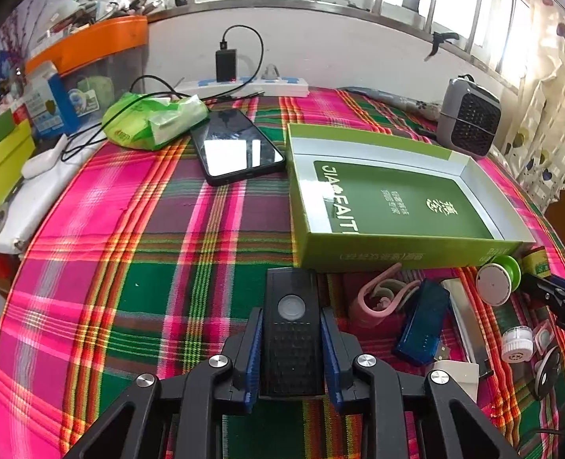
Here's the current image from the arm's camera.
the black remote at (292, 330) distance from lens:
99 mm
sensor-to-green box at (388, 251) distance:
131 mm
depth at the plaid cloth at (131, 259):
144 mm
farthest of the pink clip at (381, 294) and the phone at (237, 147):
the phone
